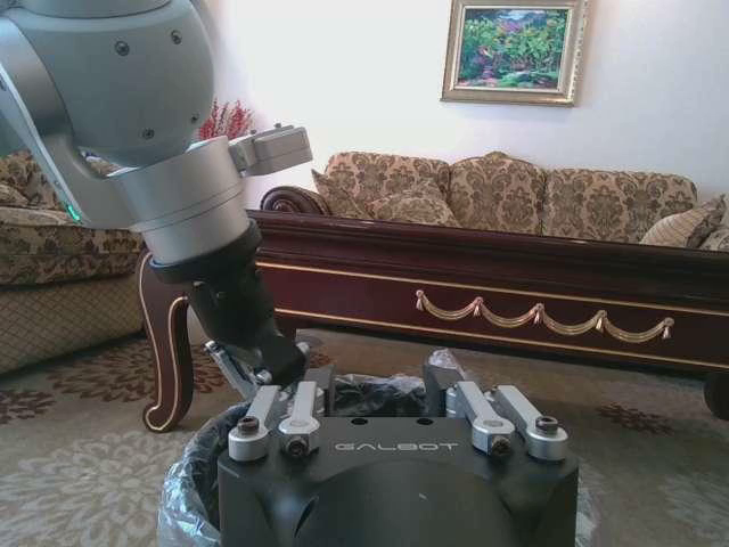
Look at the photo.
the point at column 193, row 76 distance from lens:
22.4 cm.
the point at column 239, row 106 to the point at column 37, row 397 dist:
239.1 cm.
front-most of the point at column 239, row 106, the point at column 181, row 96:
The point at column 181, row 96.
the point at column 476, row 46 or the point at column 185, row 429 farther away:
The point at column 476, row 46.
